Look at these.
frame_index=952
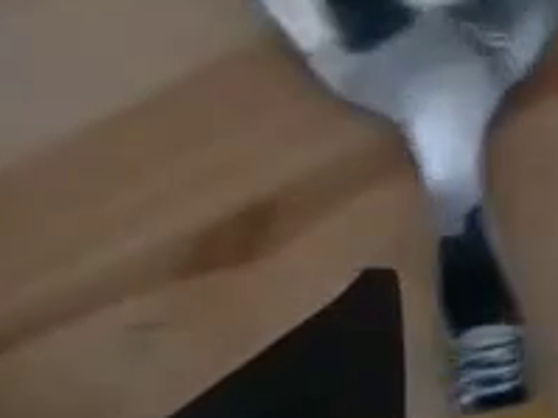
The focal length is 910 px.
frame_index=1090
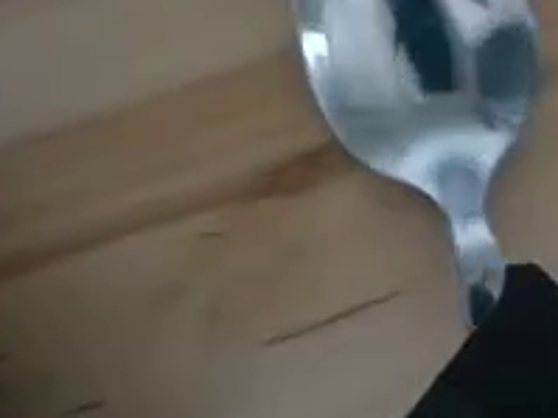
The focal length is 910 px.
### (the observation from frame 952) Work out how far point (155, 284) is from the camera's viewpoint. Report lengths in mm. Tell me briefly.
117 millimetres or so.

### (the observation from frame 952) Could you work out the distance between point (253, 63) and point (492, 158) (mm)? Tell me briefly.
30 millimetres

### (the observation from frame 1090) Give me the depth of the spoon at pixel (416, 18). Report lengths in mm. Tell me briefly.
Roughly 140 millimetres from the viewpoint.

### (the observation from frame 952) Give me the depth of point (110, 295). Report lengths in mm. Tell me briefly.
118 millimetres, roughly.

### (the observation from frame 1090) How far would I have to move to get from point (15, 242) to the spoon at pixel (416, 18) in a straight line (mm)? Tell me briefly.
Estimated: 75 millimetres.

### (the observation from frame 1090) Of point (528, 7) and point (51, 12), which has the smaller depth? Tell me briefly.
It looks like point (528, 7) is nearer.

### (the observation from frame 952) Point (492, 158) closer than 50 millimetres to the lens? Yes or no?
No.

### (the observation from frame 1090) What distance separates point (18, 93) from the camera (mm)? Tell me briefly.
Maybe 161 millimetres.

